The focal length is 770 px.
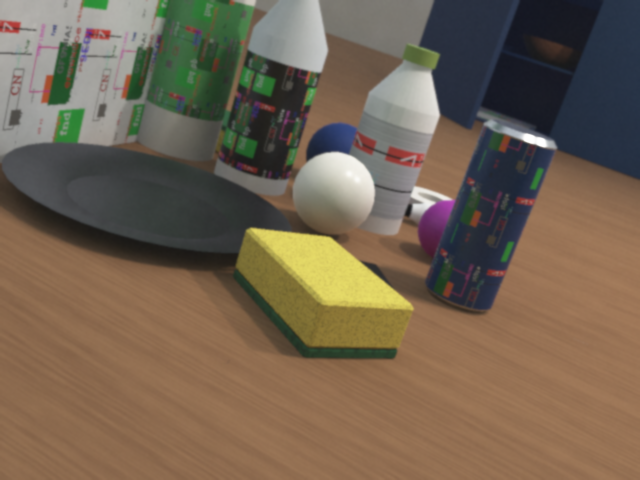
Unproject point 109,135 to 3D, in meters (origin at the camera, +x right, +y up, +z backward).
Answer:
(-0.185, 0.092, -0.680)

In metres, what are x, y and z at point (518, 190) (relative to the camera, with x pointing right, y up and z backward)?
(0.136, 0.034, -0.531)

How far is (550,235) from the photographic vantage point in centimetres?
91.0

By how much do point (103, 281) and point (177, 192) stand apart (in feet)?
0.63

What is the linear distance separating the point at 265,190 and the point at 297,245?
0.740ft

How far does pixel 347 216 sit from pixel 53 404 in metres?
0.34

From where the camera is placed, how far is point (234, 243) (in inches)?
20.20

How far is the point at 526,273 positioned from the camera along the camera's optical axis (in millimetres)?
716

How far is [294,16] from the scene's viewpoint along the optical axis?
0.65 meters

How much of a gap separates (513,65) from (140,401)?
6.761 feet

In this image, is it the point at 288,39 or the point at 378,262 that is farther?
the point at 288,39

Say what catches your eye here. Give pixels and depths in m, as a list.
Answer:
- can (489, 215): 0.537 m
- bottle (397, 137): 0.660 m

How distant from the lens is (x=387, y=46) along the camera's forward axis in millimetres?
3802

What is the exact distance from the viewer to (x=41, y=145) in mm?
577

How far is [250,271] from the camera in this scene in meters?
0.47

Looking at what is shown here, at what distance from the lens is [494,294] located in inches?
22.19

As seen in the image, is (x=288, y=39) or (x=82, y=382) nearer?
(x=82, y=382)

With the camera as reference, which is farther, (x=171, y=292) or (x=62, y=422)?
(x=171, y=292)
